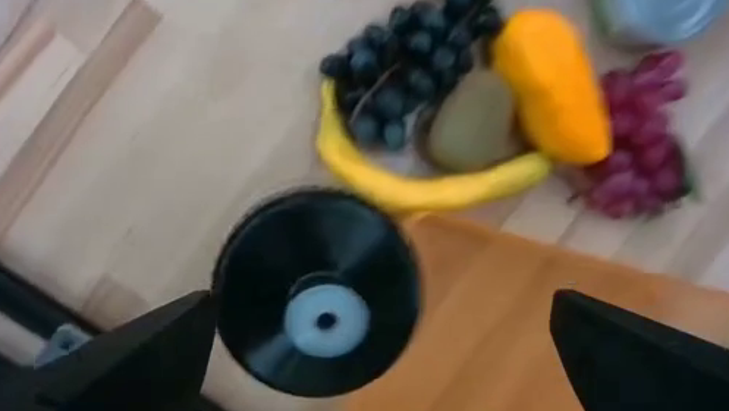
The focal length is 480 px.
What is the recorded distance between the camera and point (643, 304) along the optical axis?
0.393m

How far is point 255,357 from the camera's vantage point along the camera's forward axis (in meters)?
0.131

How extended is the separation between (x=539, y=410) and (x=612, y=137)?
21.3 centimetres

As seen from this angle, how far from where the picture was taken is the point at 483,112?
319 millimetres

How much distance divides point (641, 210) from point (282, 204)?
321 mm

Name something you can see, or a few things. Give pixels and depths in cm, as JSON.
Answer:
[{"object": "black lid", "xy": [317, 294], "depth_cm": 11.7}]

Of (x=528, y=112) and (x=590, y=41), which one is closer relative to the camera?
(x=528, y=112)

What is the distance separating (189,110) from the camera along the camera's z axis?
1.064ft

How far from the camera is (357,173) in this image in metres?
0.320

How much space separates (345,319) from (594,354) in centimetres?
5.6

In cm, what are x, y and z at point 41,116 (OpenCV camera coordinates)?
(-21.7, -6.0, 30.9)

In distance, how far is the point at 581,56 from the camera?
1.046 feet

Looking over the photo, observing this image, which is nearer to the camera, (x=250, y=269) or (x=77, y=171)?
(x=250, y=269)

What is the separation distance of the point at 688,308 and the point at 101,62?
48.9cm

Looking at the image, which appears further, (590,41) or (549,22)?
(590,41)

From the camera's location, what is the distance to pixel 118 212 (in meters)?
0.322

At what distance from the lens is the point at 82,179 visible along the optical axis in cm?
31.6

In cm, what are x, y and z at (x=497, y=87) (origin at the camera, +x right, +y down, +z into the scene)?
(8.8, -7.8, 32.3)
